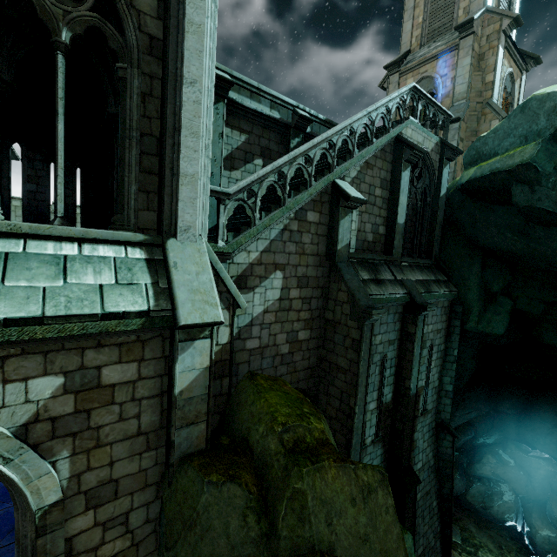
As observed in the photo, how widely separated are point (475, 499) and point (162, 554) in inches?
832

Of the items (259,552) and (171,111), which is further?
(171,111)

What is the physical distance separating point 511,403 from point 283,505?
19.8 meters

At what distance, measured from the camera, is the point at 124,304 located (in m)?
4.24

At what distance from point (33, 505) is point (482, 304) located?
14.9m

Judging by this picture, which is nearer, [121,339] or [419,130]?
[121,339]

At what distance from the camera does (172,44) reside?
4918mm

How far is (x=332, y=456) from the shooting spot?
15.0 ft

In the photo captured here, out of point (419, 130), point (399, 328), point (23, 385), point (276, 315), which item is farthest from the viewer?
point (419, 130)

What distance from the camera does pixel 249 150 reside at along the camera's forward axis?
970cm

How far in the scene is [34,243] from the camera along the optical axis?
4.07 meters

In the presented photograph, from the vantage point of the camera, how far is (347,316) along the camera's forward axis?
8289mm

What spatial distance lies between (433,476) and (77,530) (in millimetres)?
14256

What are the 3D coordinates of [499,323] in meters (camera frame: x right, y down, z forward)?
(9.57, 1.94, 12.04)

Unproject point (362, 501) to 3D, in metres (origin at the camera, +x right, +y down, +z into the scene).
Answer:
(1.32, 3.50, 4.36)

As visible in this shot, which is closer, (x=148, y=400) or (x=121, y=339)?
(x=121, y=339)

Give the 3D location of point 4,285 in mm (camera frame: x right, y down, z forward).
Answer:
(-3524, 95, 3586)

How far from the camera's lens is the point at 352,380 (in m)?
8.13

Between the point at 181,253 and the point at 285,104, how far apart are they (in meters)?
7.90

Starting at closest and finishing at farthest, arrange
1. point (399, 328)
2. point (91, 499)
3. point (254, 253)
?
point (91, 499)
point (254, 253)
point (399, 328)

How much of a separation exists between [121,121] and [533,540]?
85.2 feet

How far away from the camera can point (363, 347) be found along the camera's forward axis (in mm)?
8008

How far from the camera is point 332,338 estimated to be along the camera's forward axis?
28.7ft
